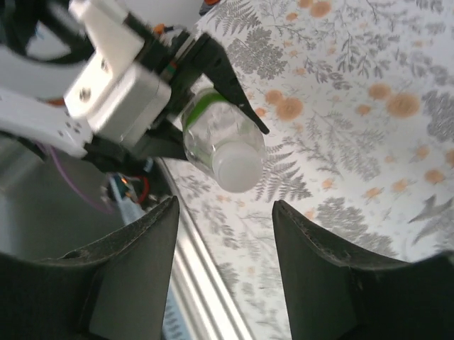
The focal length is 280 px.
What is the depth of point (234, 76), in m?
0.22
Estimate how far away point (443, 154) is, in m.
0.37
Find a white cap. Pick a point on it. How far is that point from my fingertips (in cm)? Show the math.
Where the fingertips would meet: at (225, 204), depth ≈ 14.9 cm
White cap: at (237, 166), depth ≈ 17.8 cm
Forward = object depth − fingertip depth = 17.8 − 14.9 = 2.9 cm
Right of the fingertips ≈ 0.7 cm
Down from the fingertips ≈ -2.1 cm
Straight-line distance = √(forward² + right² + down²) = √(2.9² + 0.7² + (-2.1)²) = 3.6 cm
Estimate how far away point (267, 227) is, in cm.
44.1
